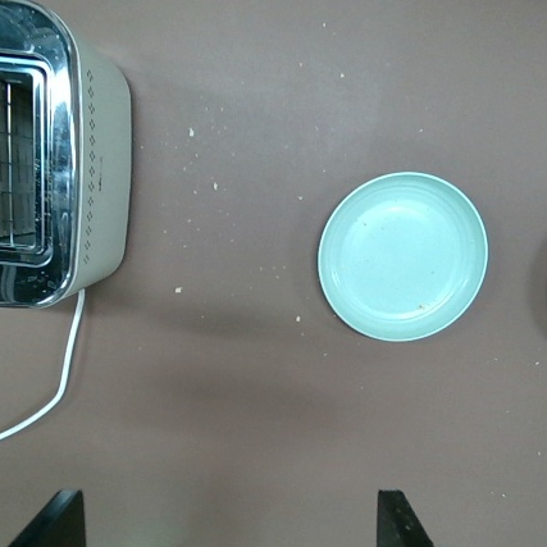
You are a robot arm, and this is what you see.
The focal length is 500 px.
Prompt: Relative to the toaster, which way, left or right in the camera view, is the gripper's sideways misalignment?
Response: right

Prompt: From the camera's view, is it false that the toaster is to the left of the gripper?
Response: no

